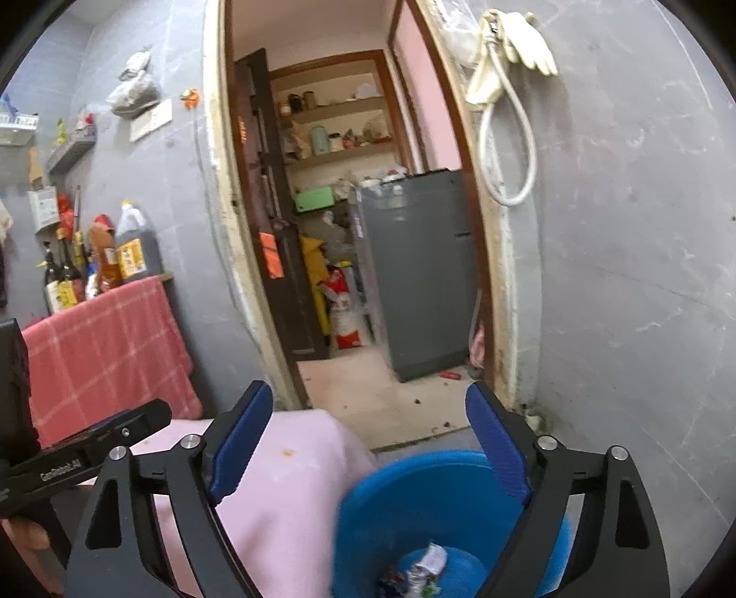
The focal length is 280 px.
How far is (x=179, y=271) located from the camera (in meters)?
0.680

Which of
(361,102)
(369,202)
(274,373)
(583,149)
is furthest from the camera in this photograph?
(361,102)

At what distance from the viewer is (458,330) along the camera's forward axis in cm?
119.1

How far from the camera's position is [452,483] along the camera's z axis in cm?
32.9

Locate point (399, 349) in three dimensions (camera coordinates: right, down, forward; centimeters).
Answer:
(14.6, 18.0, 119.2)

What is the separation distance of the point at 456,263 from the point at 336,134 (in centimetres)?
137.9

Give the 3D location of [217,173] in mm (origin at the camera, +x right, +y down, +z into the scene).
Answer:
(-398, -360, 625)

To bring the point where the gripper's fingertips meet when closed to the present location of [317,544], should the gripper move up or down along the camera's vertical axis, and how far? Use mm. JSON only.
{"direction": "down", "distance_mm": 160}

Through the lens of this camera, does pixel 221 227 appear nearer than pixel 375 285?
Yes

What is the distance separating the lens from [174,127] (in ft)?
1.833

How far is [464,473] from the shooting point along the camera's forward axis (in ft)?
1.049

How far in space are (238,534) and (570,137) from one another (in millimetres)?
847

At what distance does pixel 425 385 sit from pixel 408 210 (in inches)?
29.15

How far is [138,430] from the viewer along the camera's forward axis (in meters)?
0.107

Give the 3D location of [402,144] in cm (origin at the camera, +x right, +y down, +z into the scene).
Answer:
(25.3, -110.9, 168.9)

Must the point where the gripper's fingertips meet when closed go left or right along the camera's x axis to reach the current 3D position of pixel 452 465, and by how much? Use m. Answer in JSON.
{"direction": "right", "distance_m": 0.115}

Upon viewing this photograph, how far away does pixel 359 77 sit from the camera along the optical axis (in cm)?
165.5

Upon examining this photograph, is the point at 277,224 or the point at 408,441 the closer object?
the point at 408,441

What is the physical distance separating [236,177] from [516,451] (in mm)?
836

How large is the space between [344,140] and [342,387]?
162.1 cm

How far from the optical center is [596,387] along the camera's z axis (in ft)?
1.675

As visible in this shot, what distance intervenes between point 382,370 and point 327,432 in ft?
3.604

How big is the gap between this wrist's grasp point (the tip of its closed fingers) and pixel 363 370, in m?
1.348

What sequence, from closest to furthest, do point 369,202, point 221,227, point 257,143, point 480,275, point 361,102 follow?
1. point 221,227
2. point 480,275
3. point 369,202
4. point 257,143
5. point 361,102

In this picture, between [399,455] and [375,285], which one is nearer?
[399,455]

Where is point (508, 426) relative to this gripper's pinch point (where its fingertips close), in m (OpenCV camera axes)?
(0.046, 0.003, -0.050)

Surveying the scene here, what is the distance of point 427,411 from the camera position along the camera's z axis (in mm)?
1031
